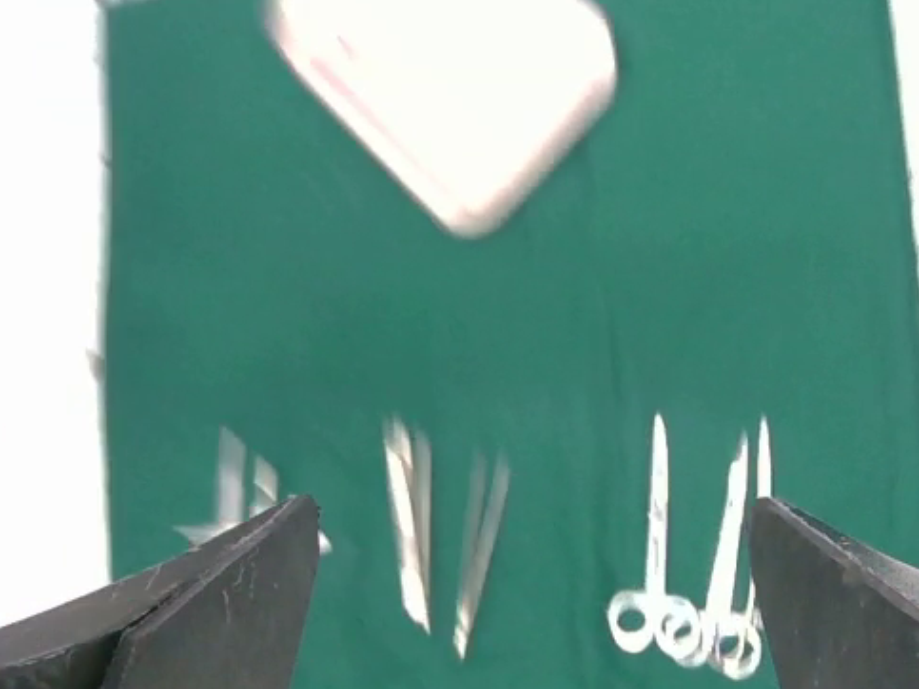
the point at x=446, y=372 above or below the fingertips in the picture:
above
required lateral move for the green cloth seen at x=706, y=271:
right
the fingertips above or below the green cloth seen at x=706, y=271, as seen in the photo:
below
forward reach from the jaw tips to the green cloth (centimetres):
28.5
